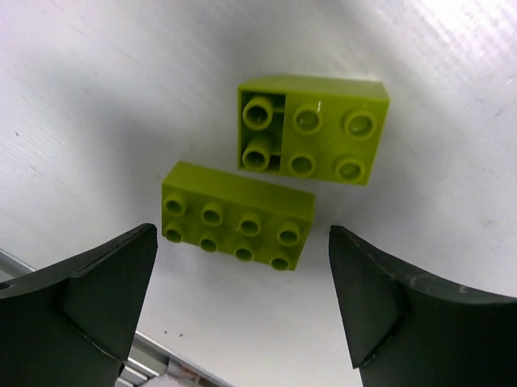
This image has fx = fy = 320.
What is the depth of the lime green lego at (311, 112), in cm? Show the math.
Physical size ≈ 3.5 cm
Endpoints: (304, 177), (315, 77)
Apparent size = √((315 - 304)² + (177 - 77)²) = 101 px
Depth = focal length × physical size / apparent size = 320 × 3.5 / 101 = 11.1 cm
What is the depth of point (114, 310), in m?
0.11
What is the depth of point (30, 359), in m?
0.07
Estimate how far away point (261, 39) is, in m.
0.11
